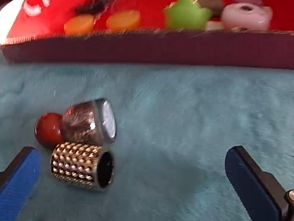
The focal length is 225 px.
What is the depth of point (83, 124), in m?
0.13
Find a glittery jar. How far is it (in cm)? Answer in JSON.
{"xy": [90, 125], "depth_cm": 13.1}
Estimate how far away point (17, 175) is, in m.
0.08
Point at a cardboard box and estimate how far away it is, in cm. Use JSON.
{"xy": [168, 53], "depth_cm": 18.0}
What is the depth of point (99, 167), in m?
0.12
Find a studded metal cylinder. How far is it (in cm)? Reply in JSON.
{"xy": [81, 167], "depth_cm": 10.8}
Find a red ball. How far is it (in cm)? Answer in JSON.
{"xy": [50, 129], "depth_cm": 13.6}
